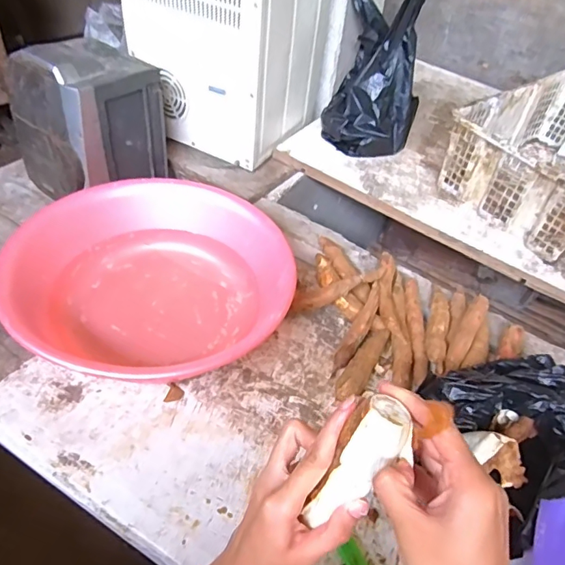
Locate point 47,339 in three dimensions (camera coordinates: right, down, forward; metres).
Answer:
(-0.330, 0.082, 0.669)

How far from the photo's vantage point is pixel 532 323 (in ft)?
5.48

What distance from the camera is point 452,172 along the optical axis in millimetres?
1022

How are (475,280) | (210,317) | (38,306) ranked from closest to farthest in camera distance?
(38,306) < (210,317) < (475,280)

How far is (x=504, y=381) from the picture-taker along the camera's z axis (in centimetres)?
64.0

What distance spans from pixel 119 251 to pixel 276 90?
46.5 centimetres

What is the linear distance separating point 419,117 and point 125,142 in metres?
0.77

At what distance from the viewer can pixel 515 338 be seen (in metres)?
0.77

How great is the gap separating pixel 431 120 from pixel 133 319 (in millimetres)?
955

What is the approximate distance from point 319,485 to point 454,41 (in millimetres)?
1537

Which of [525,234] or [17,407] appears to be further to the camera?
[525,234]

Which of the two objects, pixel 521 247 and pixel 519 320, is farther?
pixel 519 320

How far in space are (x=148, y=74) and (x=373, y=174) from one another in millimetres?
489

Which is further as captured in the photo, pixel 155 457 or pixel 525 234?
pixel 525 234

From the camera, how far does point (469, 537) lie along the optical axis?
8.62 inches

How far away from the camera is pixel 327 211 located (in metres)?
1.34

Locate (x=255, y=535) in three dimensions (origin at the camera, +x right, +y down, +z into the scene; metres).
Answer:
(-0.017, 0.159, 0.287)

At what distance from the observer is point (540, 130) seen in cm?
126.0

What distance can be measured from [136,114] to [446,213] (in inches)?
24.87

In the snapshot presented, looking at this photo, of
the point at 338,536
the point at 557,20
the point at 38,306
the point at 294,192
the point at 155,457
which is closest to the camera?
the point at 338,536

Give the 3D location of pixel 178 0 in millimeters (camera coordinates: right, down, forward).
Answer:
(-188, -507, 917)

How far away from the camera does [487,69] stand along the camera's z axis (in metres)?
1.47

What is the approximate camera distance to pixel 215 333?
2.470 ft
